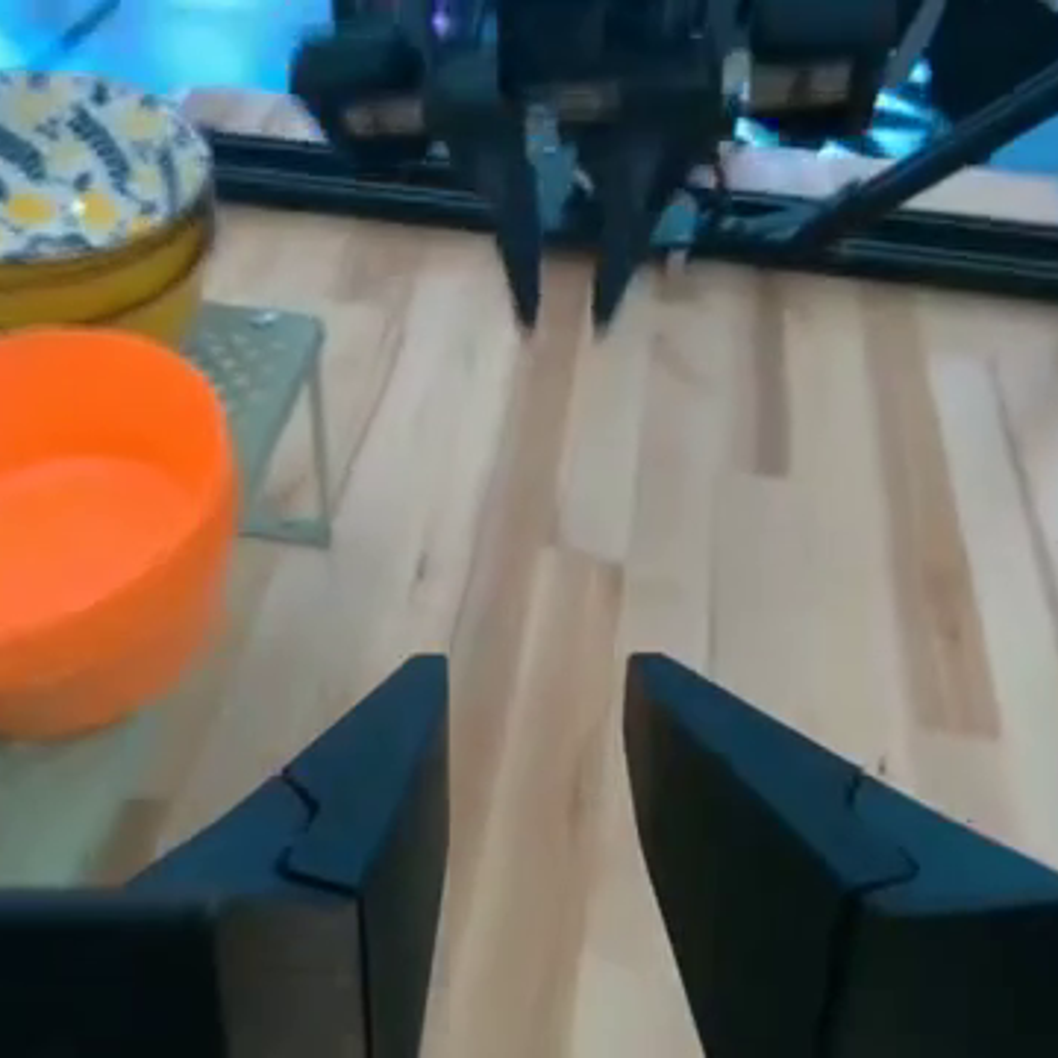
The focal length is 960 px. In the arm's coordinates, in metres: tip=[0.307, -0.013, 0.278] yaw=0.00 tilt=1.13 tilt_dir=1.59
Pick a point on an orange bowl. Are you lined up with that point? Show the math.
Orange bowl: pixel (4, 551)
Going straight down, the gripper lands: below the picture
Offset right in the picture ≈ -0.148 m
Offset up in the picture ≈ 0.132 m
Picture right, in the arm's axes = (cos(yaw), sin(yaw)) = (cos(0.00), sin(0.00)) = (1.000, 0.000)
Picture up, in the arm's axes = (-sin(yaw), cos(yaw)) = (0.000, 1.000)
Move = offset right × picture right + offset up × picture up = -0.148 × (1.000, 0.000) + 0.132 × (0.000, 1.000) = (-0.148, 0.132) m
Goal = tip + move = (0.307, -0.013) + (-0.148, 0.132) = (0.159, 0.119) m
Distance to move = √((-0.148)² + 0.132²) = 0.198 m
Lined up (within 0.02 m)? 0.198 ≥ 0.02, so no
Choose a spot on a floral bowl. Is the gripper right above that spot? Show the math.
Floral bowl: pixel (36, 195)
Going straight down, the gripper lands: below the picture
Offset right in the picture ≈ -0.173 m
Offset up in the picture ≈ 0.281 m
Picture right, in the arm's axes = (cos(yaw), sin(yaw)) = (cos(0.00), sin(0.00)) = (1.000, 0.000)
Picture up, in the arm's axes = (-sin(yaw), cos(yaw)) = (0.000, 1.000)
Move = offset right × picture right + offset up × picture up = -0.173 × (1.000, 0.000) + 0.281 × (0.000, 1.000) = (-0.173, 0.281) m
Goal = tip + move = (0.307, -0.013) + (-0.173, 0.281) = (0.134, 0.268) m
Distance to move = √((-0.173)² + 0.281²) = 0.330 m
Lined up (within 0.02 m)? 0.330 ≥ 0.02, so no
